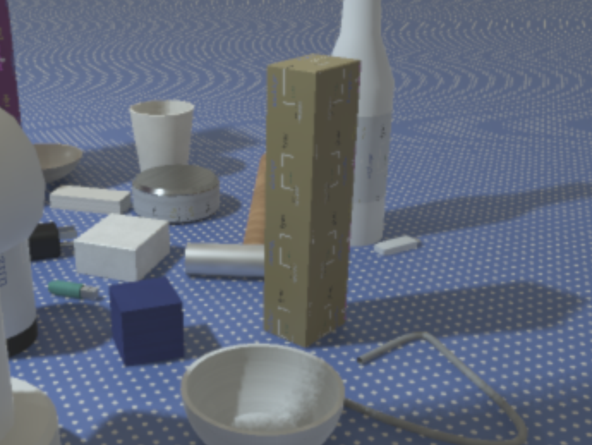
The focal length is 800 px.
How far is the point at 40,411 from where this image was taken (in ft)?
1.328

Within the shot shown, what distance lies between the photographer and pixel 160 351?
519 millimetres

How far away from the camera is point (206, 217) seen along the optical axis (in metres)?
0.755

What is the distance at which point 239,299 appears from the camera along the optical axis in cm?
60.8

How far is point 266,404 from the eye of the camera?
47.0cm

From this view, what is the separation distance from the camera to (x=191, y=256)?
24.78 inches

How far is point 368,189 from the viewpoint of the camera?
0.692 metres

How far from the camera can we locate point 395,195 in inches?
32.86
